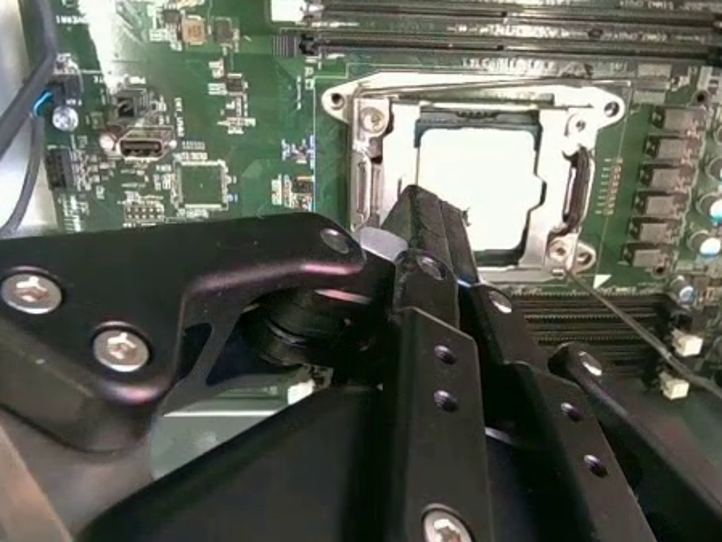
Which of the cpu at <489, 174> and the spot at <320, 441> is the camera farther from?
I think the cpu at <489, 174>.
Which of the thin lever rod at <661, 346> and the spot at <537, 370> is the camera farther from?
I think the thin lever rod at <661, 346>.
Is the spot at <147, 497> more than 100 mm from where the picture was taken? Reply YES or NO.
NO
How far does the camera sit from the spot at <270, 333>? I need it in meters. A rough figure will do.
Estimated at 0.11 m.
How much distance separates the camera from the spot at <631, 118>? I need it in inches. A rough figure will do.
The camera is 9 in from the spot at <631, 118>.
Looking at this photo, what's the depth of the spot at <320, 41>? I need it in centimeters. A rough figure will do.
Looks like 20 cm.
